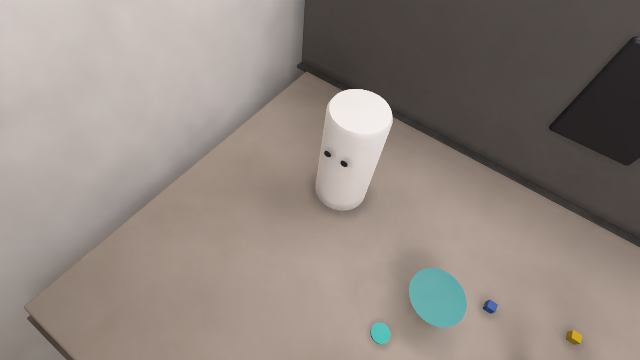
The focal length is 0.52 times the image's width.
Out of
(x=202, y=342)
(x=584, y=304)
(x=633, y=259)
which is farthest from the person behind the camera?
(x=633, y=259)

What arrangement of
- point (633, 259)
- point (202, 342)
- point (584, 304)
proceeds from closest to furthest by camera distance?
point (202, 342)
point (584, 304)
point (633, 259)

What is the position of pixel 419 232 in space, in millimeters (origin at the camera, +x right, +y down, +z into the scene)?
(316, 167, 1073)

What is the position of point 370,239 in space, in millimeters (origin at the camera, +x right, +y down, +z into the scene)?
(156, 184, 1044)

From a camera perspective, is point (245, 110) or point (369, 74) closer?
point (369, 74)

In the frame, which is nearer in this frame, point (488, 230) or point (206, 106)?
point (488, 230)

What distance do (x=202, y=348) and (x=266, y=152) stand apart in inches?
25.07

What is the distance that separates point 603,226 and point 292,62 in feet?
4.411

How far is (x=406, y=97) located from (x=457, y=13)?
0.355 meters

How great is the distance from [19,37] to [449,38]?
1.071 meters

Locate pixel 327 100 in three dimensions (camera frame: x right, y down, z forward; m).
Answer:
(0.031, -0.324, 1.378)

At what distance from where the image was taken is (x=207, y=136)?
1296 millimetres

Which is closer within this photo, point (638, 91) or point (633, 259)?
point (638, 91)

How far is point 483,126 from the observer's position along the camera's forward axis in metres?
1.188

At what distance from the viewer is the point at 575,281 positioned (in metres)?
1.027

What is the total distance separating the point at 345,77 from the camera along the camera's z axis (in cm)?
140.5

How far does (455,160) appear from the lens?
1.258 meters

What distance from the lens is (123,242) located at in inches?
38.13

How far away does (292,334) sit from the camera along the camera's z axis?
87.2cm

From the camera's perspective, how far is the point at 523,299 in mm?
980

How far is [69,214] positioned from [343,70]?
1.062 metres

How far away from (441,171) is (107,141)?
1.067m

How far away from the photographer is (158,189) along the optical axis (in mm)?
1218
